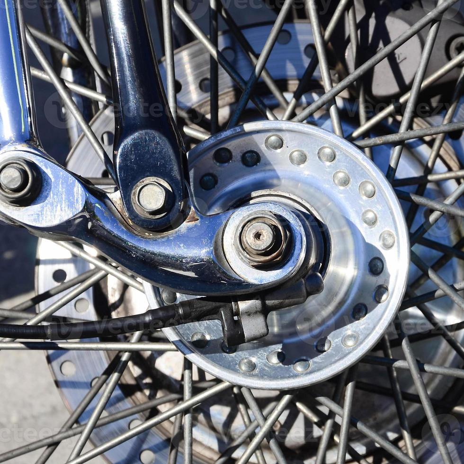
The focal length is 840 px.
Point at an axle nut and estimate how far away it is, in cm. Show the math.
Position in the image: (264, 241)
Edges: (257, 267), (271, 214)
Apparent size = sqrt((271 - 257)^2 + (267 - 214)^2) = 55 px
Physical size ≈ 2.8 cm
Distance = focal length * physical size / apparent size = 840 * 2.8 / 55 = 42.8 cm
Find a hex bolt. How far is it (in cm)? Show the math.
Position in the image: (152, 197)
Edges: (150, 213), (153, 181)
Apparent size = sqrt((153 - 150)^2 + (213 - 181)^2) = 32 px
Physical size ≈ 1.7 cm
Distance = focal length * physical size / apparent size = 840 * 1.7 / 32 = 44.6 cm
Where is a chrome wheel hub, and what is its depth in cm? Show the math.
Position in the image: (341, 261)
Edges: (303, 125), (307, 384)
Apparent size = sqrt((307 - 303)^2 + (384 - 125)^2) = 259 px
Physical size ≈ 15.3 cm
Distance = focal length * physical size / apparent size = 840 * 15.3 / 259 = 49.6 cm
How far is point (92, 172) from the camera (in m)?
0.577
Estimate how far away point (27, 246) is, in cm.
71.5
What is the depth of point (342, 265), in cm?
50.5
